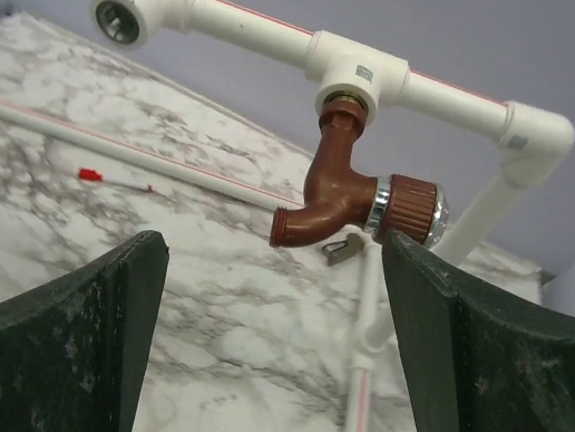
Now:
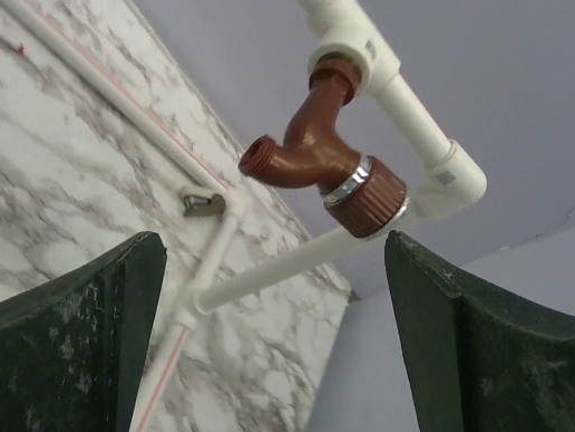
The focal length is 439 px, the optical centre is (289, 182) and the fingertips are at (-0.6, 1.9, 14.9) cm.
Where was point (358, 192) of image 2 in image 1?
[386, 216]
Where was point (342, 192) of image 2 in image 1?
[374, 221]
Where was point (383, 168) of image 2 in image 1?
[405, 180]
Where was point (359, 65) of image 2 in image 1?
[356, 93]
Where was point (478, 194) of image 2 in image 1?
[566, 143]
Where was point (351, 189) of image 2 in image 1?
[380, 215]
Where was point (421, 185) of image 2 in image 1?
[501, 159]
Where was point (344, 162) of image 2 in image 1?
[366, 193]
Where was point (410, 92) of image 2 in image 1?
[433, 81]
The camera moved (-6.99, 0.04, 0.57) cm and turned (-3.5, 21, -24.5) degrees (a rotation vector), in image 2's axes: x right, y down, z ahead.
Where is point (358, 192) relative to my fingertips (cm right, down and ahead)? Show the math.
Same point in image 1: (386, 216)
Lens distortion: small
Corrected for the turn = (386, 216) rotated by (3.5, -21, 24.5) degrees = (211, 192)
Shift in x = 211 - 358 = -147 px
Pixels from centre = 211 - 289 = -78 px
Depth = (focal length · move right - pixels from centre · move ahead) / shift = (439 · (-6.99) - (-78) · 0.57) / (-147) = (-3068.61 - (-44.46)) / (-147) = -3024.15 / (-147) = 20.6 cm
Right of the camera = (x - centre x) · depth / focal length = (358 - 289) · 20.6 / 439 = 3.2 cm
Down from the camera = (y - centre y) · depth / focal length = (192 - 182) · 20.6 / 439 = 0.5 cm
From the fingertips = (right, down, depth) - fingertips = (3.2, 0.5, 20.6) - (-0.6, 1.9, 14.9) = (3.8, -1.4, 5.7) cm
Between the fingers? no
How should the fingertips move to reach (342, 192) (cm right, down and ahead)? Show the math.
Same point in image 1: (374, 221)
Lens distortion: small
Corrected for the turn = (374, 221) rotated by (3.5, -21, 24.5) degrees = (198, 192)
Shift in x = 198 - 342 = -144 px
Pixels from centre = 198 - 289 = -91 px
Depth = (focal length · move right - pixels from centre · move ahead) / shift = (439 · (-6.99) - (-91) · 0.57) / (-144) = (-3068.61 - (-51.87)) / (-144) = -3016.74 / (-144) = 20.9 cm
Right of the camera = (x - centre x) · depth / focal length = (342 - 289) · 20.9 / 439 = 2.5 cm
Down from the camera = (y - centre y) · depth / focal length = (192 - 182) · 20.9 / 439 = 0.5 cm
From the fingertips = (right, down, depth) - fingertips = (2.5, 0.5, 20.9) - (-0.6, 1.9, 14.9) = (3.1, -1.4, 6.0) cm
Between the fingers? no
